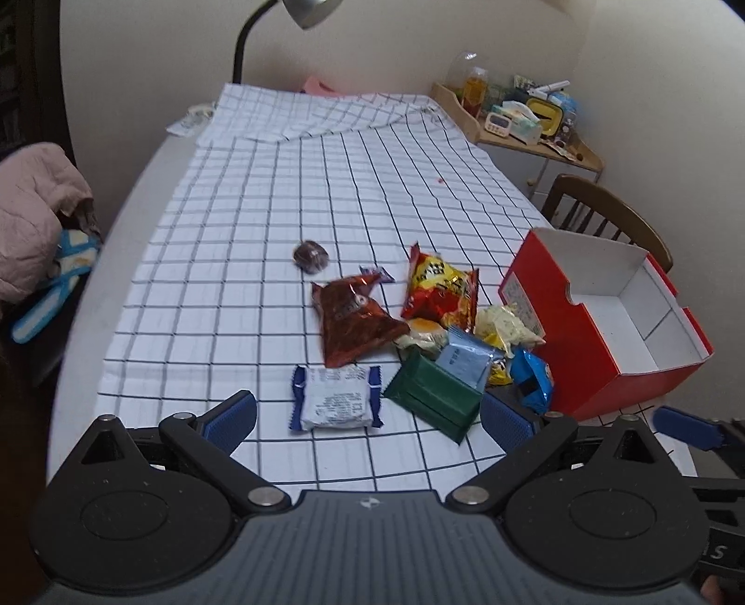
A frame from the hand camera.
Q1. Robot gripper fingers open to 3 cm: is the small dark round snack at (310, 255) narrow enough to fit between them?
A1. No

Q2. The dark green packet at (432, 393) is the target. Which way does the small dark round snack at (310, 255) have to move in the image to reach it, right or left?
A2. right

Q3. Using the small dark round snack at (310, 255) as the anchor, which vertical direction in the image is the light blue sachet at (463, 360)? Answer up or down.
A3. down

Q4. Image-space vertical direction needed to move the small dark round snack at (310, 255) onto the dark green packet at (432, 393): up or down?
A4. down

